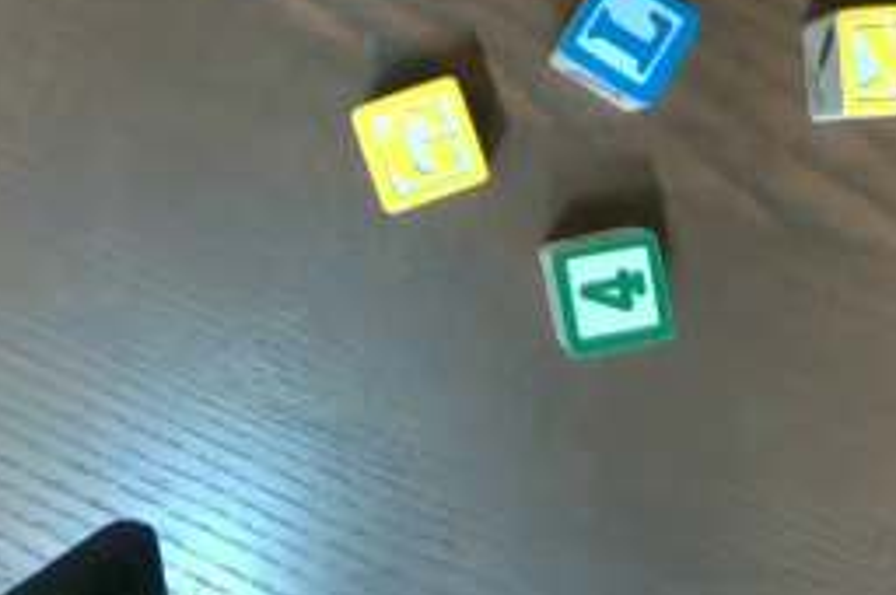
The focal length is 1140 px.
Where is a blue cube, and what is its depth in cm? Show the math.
Pixel: (628, 33)
Edge pixels: (581, 11), (674, 68)
Size in pixels = sqrt((674 - 581)**2 + (68 - 11)**2) = 109 px
Physical size ~ 3.0 cm
Distance = focal length * physical size / size in pixels = 1140 * 3.0 / 109 = 31.4 cm
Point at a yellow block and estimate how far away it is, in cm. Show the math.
Pixel: (418, 148)
Edge pixels: (401, 91), (437, 197)
Size in pixels = sqrt((437 - 401)**2 + (197 - 91)**2) = 112 px
Physical size ~ 3.0 cm
Distance = focal length * physical size / size in pixels = 1140 * 3.0 / 112 = 30.5 cm
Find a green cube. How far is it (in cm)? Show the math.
Pixel: (607, 285)
Edge pixels: (552, 303), (665, 280)
Size in pixels = sqrt((665 - 552)**2 + (303 - 280)**2) = 115 px
Physical size ~ 3.2 cm
Distance = focal length * physical size / size in pixels = 1140 * 3.2 / 115 = 31.7 cm
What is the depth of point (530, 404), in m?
0.343
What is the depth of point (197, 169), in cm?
33.3
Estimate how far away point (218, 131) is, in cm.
33.3
